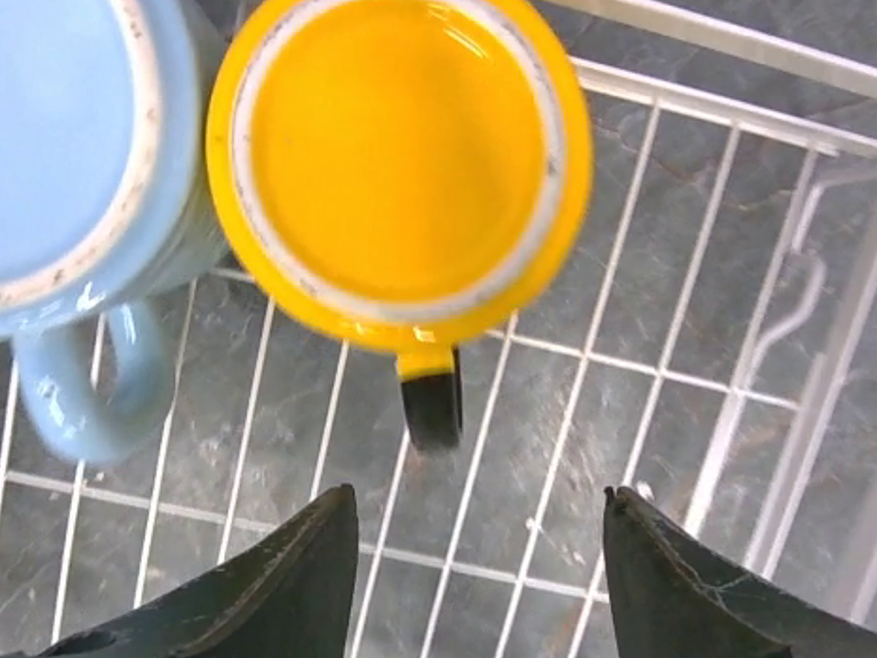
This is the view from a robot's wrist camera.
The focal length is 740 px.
The dish rack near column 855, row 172 within 0.4 metres of the fingers' ends?
[a] Yes [b] No
a
